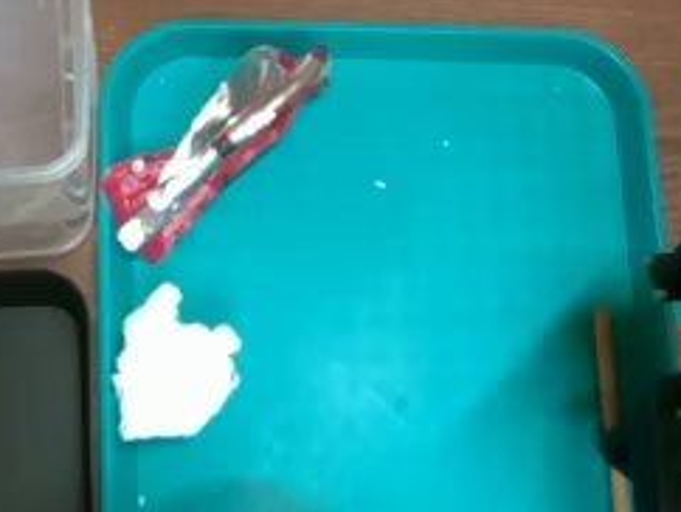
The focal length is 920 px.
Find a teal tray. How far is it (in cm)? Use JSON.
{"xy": [409, 257], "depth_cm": 49.7}
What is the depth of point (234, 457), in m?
0.465
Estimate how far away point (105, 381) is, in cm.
44.4
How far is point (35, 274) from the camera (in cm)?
45.9
